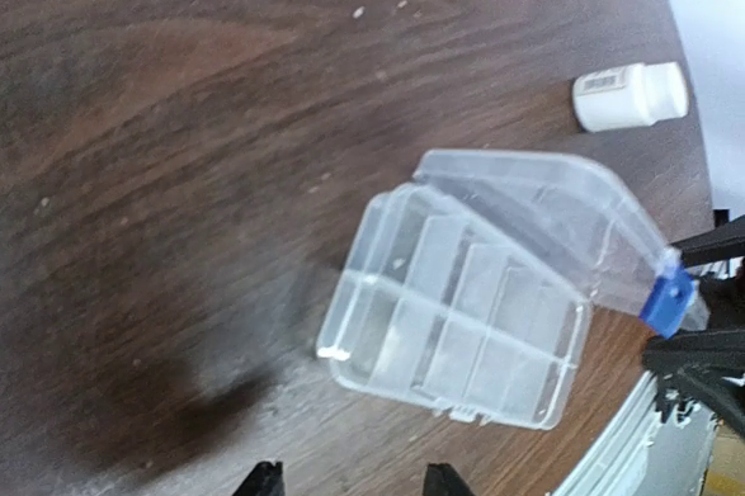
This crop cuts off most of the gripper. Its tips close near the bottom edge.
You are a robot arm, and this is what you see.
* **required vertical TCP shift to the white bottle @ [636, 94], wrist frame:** Up 9.3 centimeters.
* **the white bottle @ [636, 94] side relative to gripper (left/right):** Right.
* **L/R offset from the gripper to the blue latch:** Right 8.9 centimeters.
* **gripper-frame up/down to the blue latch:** Up 3.9 centimeters.
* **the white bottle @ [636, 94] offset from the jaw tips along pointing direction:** 12.6 centimeters.
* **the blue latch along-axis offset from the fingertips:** 2.2 centimeters.
